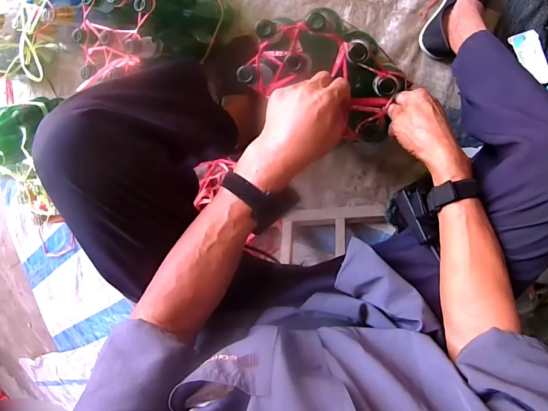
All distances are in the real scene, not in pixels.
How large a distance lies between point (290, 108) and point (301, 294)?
0.692ft

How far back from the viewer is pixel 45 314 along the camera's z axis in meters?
1.154

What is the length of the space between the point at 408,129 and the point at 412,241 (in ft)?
0.450

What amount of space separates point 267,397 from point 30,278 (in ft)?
4.054

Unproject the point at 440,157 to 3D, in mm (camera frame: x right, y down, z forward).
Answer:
(179, -50, 370)

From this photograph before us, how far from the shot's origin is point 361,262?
1.300 feet

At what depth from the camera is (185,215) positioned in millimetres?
435

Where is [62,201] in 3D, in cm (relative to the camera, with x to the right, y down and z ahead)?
(-22.3, 0.1, 34.7)

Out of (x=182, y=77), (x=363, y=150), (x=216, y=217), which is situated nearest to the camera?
(x=216, y=217)

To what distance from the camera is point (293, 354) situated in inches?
12.98

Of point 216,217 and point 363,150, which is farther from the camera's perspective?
point 363,150

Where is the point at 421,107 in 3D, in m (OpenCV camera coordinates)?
(0.171, -0.113, 0.398)

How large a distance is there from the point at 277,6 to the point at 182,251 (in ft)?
1.813

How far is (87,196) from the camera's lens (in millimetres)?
338

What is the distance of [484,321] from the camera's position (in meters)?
0.298

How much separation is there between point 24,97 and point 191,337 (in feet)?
3.099

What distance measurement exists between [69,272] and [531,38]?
1381 mm

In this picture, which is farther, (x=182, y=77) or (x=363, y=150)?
(x=363, y=150)

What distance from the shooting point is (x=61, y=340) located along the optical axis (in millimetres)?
1171

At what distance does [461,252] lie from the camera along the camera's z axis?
341 mm

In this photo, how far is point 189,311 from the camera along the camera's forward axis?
1.166ft

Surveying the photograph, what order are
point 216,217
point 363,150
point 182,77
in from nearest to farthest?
point 216,217 → point 182,77 → point 363,150
